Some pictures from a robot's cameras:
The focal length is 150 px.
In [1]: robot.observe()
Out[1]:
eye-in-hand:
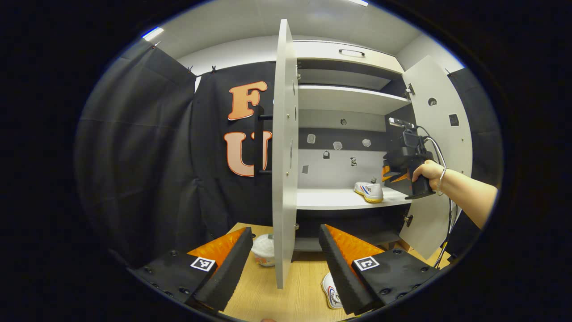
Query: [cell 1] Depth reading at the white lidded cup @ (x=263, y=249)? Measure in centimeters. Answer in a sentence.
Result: The depth is 47.1 cm.
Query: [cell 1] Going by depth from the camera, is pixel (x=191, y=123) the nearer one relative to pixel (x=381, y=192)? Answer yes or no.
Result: no
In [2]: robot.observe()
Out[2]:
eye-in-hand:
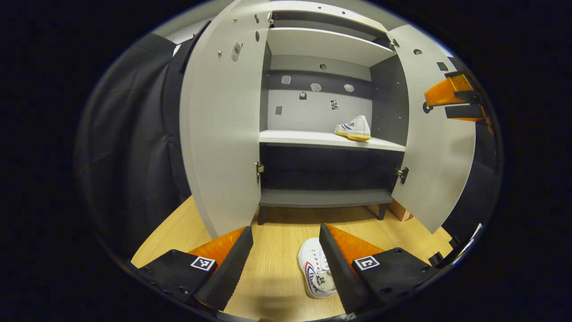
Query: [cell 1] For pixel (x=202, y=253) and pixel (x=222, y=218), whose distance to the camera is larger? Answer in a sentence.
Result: It would be pixel (x=222, y=218).
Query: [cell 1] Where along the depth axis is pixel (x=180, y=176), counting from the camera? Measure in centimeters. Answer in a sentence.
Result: Pixel (x=180, y=176) sits about 76.2 cm away.
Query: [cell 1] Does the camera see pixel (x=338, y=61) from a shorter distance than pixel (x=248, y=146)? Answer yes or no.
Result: yes
